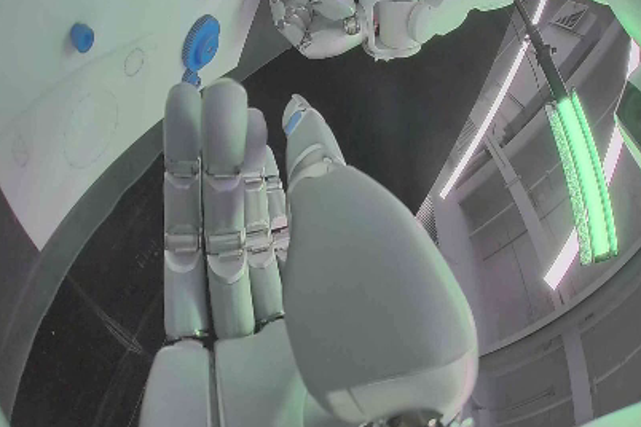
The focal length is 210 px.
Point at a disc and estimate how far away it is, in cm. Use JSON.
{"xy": [201, 43], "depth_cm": 21.1}
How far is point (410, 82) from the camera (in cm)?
111.4
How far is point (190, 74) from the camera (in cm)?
23.3
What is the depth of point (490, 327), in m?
1.780
